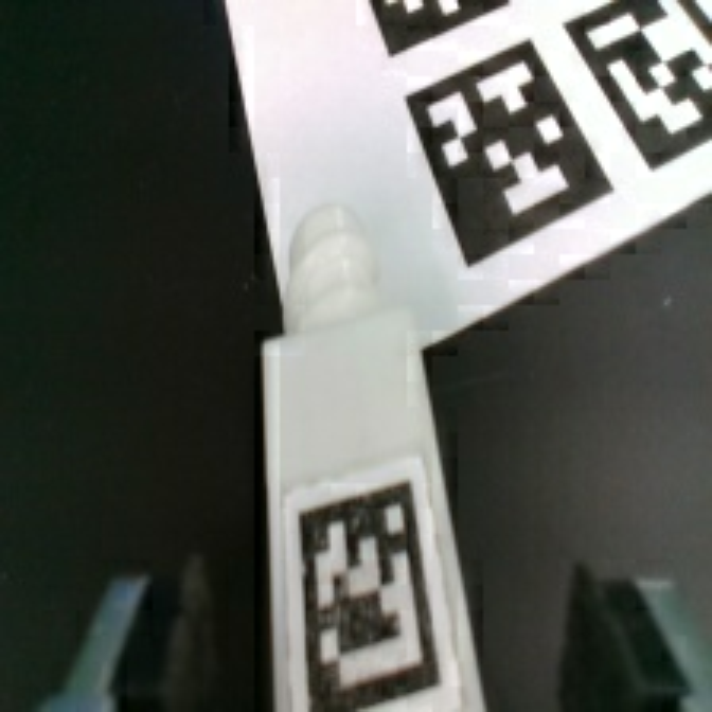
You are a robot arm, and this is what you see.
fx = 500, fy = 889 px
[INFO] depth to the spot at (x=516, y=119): 16.2 centimeters
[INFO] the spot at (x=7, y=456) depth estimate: 12.7 centimeters
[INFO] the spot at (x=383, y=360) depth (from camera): 9.4 centimeters
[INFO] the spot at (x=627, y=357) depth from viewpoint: 12.7 centimeters
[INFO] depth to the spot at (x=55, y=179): 16.4 centimeters
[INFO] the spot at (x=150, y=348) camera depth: 13.7 centimeters
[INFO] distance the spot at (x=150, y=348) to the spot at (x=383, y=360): 7.5 centimeters
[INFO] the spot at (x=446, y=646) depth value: 7.5 centimeters
